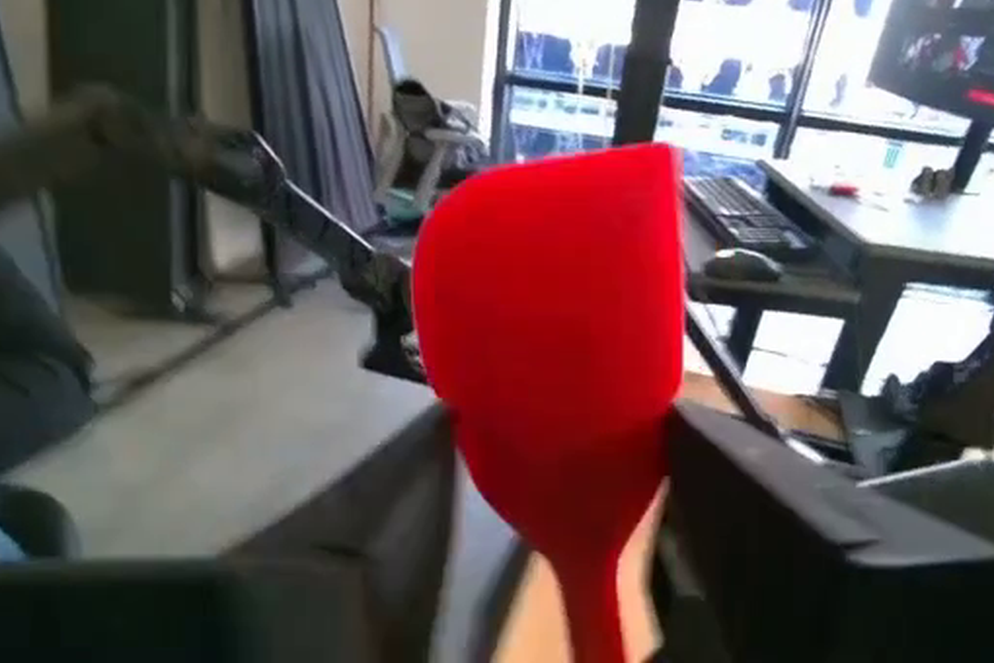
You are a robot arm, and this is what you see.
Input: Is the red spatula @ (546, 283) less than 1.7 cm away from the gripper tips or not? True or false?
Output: False.
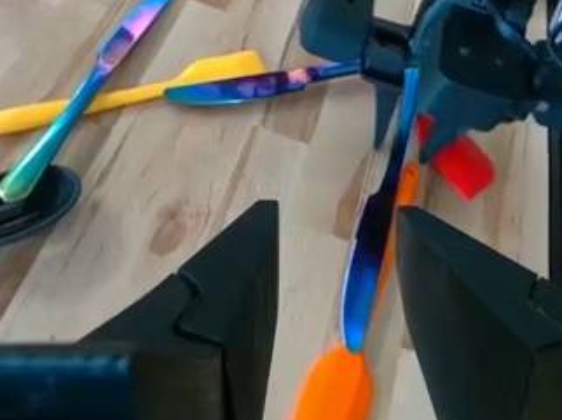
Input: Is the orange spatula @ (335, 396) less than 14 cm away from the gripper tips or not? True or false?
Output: False.
